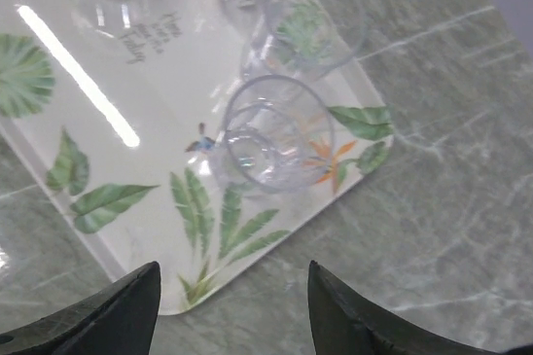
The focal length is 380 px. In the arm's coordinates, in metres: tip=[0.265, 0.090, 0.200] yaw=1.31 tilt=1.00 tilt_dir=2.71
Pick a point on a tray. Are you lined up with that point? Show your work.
Tray: pixel (103, 115)
Going straight down, the gripper lands at: (184, 267)
Offset right in the picture ≈ -0.071 m
Offset up in the picture ≈ 0.127 m
Picture right, in the arm's axes = (cos(yaw), sin(yaw)) = (cos(1.31), sin(1.31)) = (0.258, 0.966)
Picture up, in the arm's axes = (-sin(yaw), cos(yaw)) = (-0.966, 0.258)
Move = offset right × picture right + offset up × picture up = -0.071 × (0.258, 0.966) + 0.127 × (-0.966, 0.258) = (-0.141, -0.036) m
Target = tip + move = (0.265, 0.090) + (-0.141, -0.036) = (0.124, 0.054) m
Length of the move = √((-0.141)² + (-0.036)²) = 0.146 m
Lined up (within 0.02 m)? 0.146 ≥ 0.02, so no
